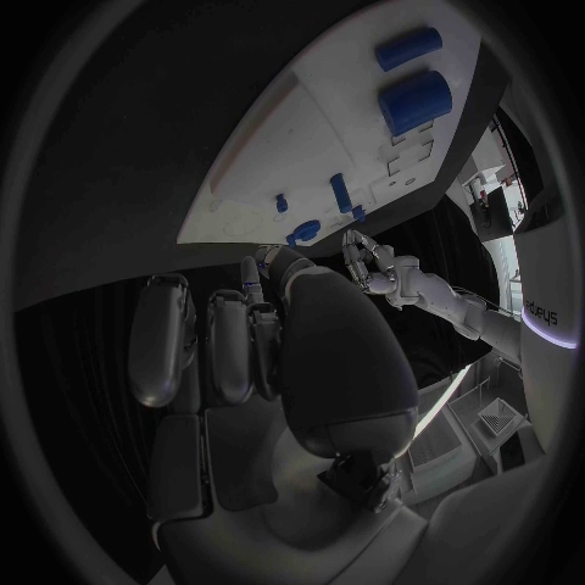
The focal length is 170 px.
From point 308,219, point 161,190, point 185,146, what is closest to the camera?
point 185,146

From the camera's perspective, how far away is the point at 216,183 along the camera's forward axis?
0.403 ft

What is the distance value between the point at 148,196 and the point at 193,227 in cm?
7.3

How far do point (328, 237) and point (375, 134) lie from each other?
363 millimetres

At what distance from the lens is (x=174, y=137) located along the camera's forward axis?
0.082 metres

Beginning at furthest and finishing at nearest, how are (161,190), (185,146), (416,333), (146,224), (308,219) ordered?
(416,333)
(308,219)
(146,224)
(161,190)
(185,146)

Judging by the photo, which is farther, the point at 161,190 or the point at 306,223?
the point at 306,223

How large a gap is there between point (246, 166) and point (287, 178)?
4.9 cm

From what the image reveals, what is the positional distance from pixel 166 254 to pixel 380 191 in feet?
1.275

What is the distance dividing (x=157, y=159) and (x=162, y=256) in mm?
163

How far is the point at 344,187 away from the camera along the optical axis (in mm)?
172

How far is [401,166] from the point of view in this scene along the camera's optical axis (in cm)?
16.7

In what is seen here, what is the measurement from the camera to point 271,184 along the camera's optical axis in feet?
0.493

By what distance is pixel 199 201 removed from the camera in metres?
0.148

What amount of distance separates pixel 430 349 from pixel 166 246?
167.4 centimetres

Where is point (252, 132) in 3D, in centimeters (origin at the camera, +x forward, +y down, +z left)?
(9.2, -8.9, 2.4)

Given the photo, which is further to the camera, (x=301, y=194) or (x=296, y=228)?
(x=296, y=228)

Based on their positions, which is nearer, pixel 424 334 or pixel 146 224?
pixel 146 224

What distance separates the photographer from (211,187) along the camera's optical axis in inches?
5.02

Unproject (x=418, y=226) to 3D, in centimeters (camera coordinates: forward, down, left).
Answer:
(97.8, -40.1, -99.7)

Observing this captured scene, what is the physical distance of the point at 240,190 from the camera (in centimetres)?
14.0

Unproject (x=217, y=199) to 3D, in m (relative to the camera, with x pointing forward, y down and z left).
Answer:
(0.159, -0.081, 0.077)

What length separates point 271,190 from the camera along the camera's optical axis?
0.524 ft
